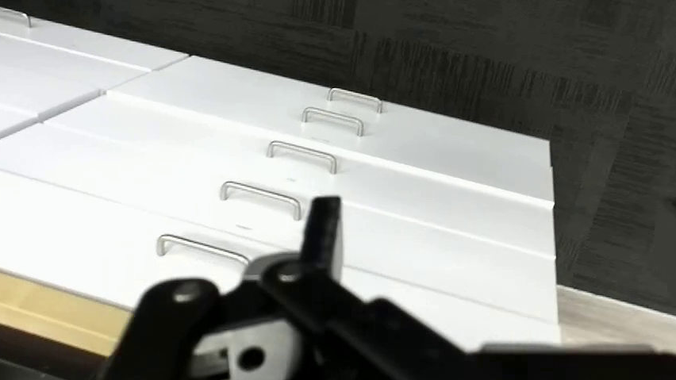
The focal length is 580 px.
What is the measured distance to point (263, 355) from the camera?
11.8cm

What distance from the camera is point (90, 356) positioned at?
22.08 inches

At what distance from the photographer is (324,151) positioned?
3.157ft

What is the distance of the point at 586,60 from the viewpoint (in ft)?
3.806

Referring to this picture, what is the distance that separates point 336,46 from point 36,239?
32.03 inches

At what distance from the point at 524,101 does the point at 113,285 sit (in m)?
0.934

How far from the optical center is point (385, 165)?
94.4cm

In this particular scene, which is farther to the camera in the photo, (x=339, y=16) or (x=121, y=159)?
(x=339, y=16)

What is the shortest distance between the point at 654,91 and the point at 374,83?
0.603 metres

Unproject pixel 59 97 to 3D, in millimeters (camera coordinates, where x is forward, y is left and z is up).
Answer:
(1020, 465, 158)

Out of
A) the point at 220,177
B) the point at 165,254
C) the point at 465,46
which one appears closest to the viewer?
the point at 165,254

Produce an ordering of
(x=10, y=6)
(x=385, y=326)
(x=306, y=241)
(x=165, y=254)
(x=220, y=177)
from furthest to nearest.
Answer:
(x=10, y=6) → (x=220, y=177) → (x=165, y=254) → (x=306, y=241) → (x=385, y=326)

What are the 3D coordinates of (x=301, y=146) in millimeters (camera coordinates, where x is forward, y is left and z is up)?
(969, 58, 73)

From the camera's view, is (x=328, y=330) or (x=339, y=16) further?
(x=339, y=16)

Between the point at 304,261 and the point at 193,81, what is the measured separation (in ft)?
3.642

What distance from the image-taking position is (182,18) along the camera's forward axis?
1.404m

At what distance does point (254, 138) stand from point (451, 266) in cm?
41.8

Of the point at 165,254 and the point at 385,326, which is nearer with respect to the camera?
the point at 385,326

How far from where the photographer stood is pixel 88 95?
1040 millimetres

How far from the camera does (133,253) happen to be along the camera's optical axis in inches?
26.28

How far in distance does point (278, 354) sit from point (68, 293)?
55.0 centimetres

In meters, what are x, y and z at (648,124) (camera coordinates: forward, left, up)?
(1.178, -0.660, 0.140)

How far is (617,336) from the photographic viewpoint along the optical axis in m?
1.313
